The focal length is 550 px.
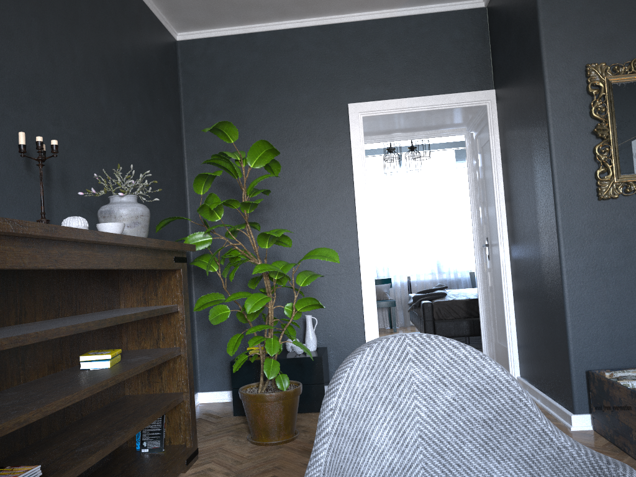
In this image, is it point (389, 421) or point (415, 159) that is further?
point (415, 159)

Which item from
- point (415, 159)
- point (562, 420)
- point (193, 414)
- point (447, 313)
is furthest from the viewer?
point (415, 159)

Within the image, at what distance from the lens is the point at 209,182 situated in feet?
11.1

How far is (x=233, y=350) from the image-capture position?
3.46 meters

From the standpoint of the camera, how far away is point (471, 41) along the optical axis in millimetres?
4317

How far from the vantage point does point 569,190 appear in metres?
3.11

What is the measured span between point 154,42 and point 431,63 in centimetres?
211

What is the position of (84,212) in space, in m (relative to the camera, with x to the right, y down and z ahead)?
(-1.20, -0.18, 2.82)

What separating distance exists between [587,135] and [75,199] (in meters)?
2.78

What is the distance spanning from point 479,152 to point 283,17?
6.96ft

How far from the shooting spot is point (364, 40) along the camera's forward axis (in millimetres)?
4396

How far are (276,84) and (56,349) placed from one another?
9.22ft

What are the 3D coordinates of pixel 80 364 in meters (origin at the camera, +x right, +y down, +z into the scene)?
(-1.12, 0.55, 2.59)

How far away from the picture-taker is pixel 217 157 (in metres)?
3.34

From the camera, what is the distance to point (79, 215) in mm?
2769

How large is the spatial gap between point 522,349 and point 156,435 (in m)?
2.62

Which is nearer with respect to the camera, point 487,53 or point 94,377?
point 94,377

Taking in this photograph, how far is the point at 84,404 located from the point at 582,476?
2.24 metres

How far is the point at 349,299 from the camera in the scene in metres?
4.33

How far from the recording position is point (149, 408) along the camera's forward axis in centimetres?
266

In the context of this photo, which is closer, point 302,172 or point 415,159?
point 302,172

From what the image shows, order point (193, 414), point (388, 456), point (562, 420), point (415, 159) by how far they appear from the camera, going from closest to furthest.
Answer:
1. point (388, 456)
2. point (193, 414)
3. point (562, 420)
4. point (415, 159)

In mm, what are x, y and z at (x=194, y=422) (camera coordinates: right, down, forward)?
(-669, 947, 2973)
